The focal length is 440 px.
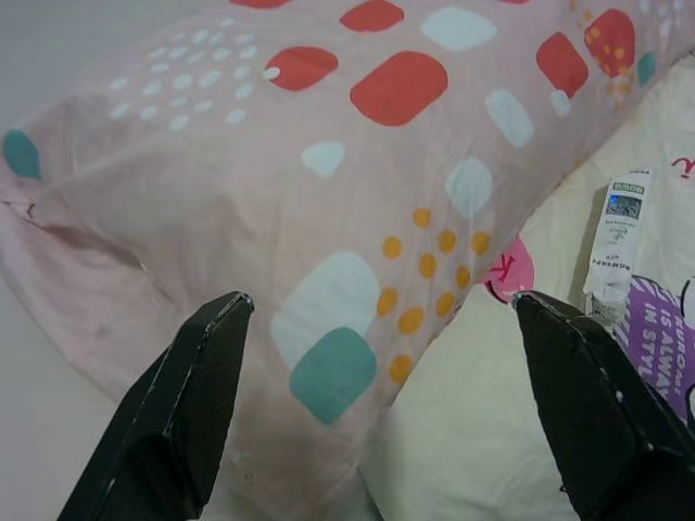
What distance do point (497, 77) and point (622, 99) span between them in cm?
18.1

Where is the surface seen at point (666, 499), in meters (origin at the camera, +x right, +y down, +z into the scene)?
(0.046, 0.035, 0.067)

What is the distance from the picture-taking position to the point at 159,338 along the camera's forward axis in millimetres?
334

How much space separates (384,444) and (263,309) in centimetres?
13.4

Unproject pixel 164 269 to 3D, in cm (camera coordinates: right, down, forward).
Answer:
(-12.9, 0.4, 31.0)

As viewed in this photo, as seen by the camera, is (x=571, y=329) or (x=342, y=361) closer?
(x=571, y=329)

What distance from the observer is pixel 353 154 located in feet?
0.907

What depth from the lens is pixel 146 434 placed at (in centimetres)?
6.6

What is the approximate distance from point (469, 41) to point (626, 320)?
0.246 m

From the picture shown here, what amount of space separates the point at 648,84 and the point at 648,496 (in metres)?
0.534

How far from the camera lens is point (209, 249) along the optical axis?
10.81 inches

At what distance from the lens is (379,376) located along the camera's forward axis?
0.263 m

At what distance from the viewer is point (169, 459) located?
6.9 cm

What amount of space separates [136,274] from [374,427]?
234 mm

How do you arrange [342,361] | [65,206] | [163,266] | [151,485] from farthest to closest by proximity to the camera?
[65,206] > [163,266] > [342,361] > [151,485]

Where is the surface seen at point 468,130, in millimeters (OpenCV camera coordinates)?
(78, -89, 302)

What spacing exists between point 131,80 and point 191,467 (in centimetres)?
33.3

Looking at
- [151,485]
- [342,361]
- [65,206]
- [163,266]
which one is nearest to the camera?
[151,485]

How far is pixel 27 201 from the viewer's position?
1.262 feet

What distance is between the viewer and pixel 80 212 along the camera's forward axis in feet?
1.111

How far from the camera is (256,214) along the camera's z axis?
263mm

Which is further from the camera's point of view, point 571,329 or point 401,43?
point 401,43

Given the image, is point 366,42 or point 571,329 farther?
point 366,42
